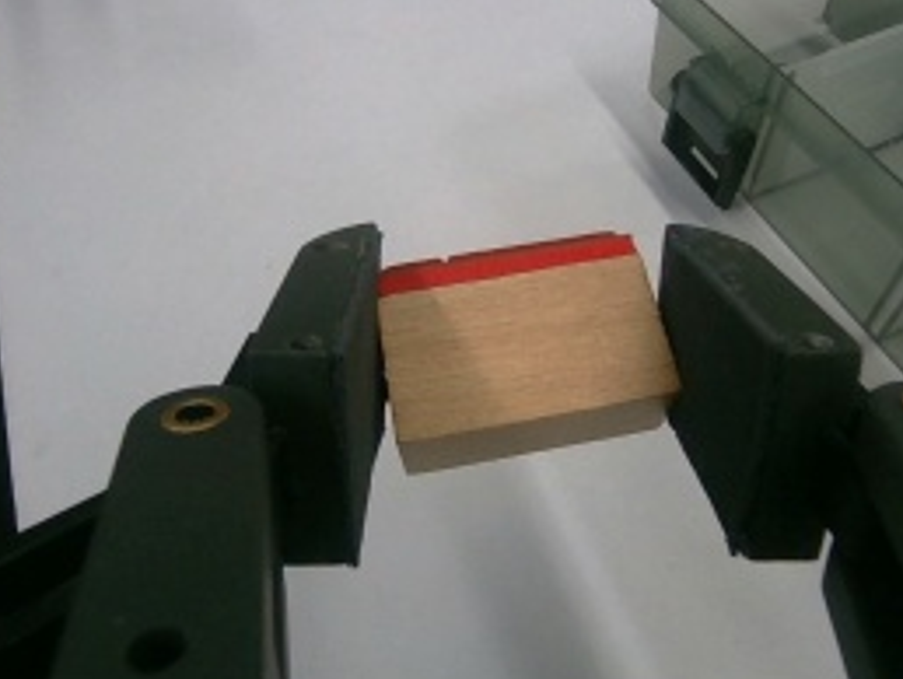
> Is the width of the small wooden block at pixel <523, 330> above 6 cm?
Nope.
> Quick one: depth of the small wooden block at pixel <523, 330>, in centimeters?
9.7 cm.
